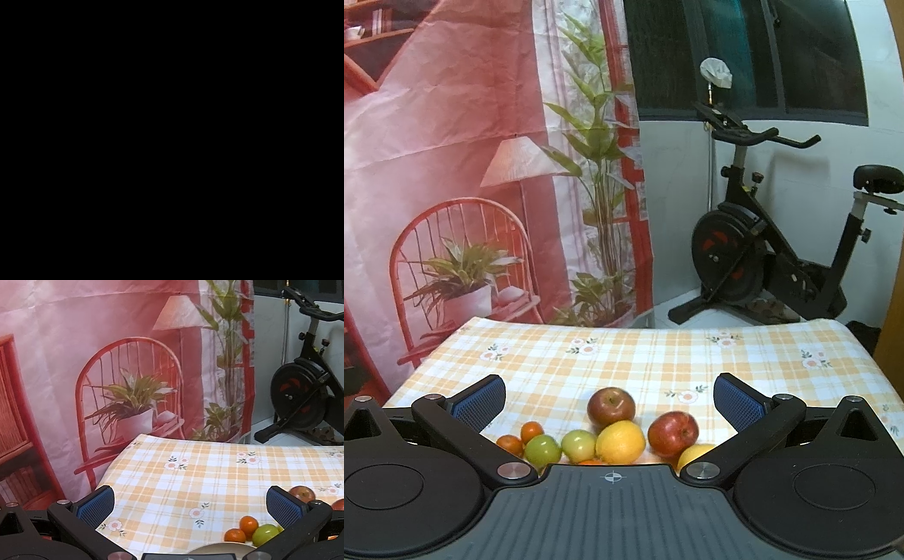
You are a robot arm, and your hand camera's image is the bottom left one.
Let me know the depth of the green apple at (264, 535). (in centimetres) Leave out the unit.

33.5

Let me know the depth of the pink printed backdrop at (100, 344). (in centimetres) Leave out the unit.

62.8

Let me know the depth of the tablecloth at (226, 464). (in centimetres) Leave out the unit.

58.5

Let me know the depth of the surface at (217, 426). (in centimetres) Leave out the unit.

108.3

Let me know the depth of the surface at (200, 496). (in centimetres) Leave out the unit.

49.6

